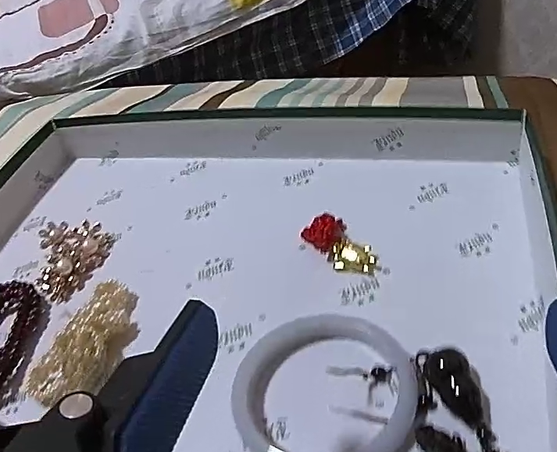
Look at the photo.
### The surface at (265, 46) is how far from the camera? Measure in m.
0.720 meters

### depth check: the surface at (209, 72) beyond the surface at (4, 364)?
yes

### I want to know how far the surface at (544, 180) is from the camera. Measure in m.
0.188 meters

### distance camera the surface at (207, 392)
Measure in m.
0.189 meters

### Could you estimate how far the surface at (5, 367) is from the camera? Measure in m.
0.205 meters

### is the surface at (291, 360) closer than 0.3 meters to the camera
yes

